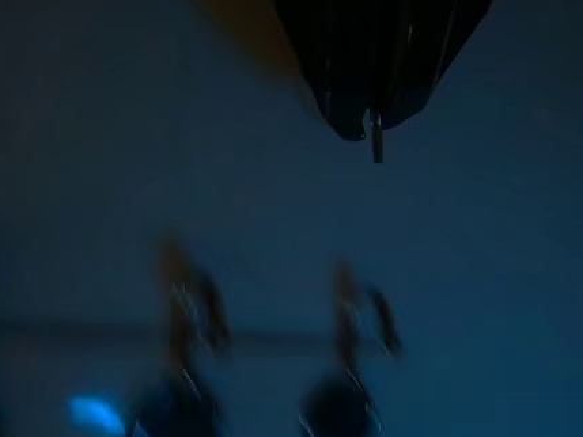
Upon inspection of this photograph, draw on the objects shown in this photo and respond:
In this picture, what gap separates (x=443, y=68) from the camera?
8.5 centimetres

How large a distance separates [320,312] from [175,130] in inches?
1.99

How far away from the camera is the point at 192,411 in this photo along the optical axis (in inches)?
4.31

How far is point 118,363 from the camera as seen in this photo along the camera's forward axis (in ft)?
0.339

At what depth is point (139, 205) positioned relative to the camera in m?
0.102

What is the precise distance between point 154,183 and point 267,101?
0.090 feet

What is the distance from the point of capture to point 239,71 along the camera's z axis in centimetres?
10.4

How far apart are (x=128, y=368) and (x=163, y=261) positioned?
0.021 metres

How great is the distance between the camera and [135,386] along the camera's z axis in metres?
0.105

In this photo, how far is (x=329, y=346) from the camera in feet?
0.402

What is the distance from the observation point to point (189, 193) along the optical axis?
105 mm

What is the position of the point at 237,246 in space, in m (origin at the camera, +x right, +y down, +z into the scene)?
(-0.011, 0.006, 0.111)

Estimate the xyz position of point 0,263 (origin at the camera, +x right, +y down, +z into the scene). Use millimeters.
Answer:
(-49, 8, 93)

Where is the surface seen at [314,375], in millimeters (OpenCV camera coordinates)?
(5, 35, 122)

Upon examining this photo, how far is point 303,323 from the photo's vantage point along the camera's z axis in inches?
4.69
